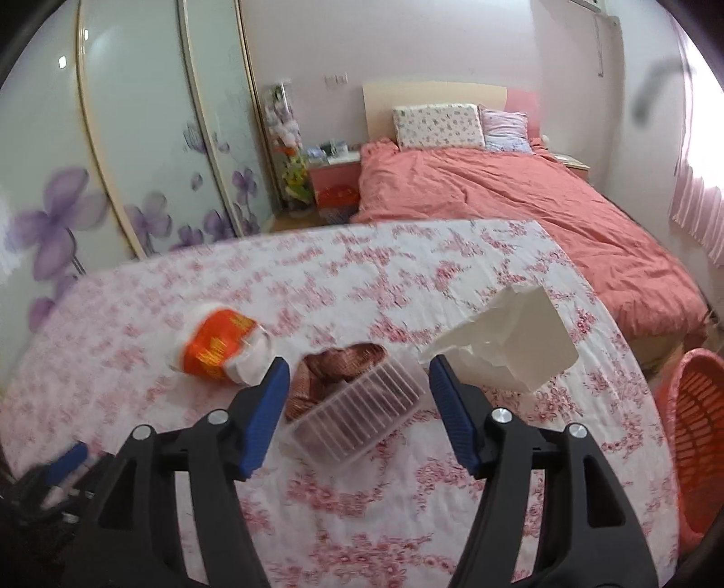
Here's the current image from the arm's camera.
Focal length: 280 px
The spot at (330, 343) appears at a camera distance of 259 mm.
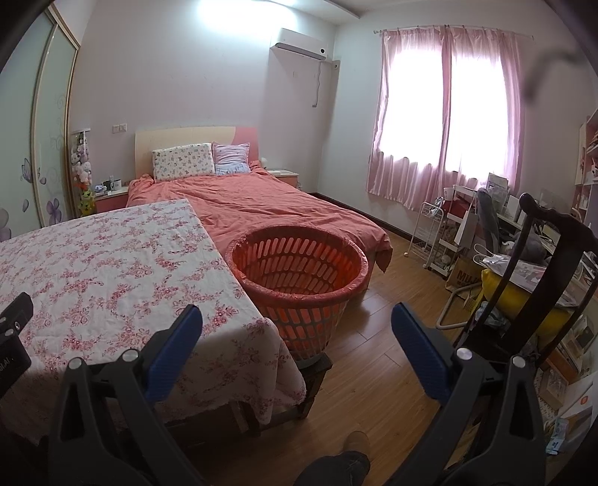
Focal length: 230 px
The spot at (143, 156) appears at a camera distance of 1926 mm.
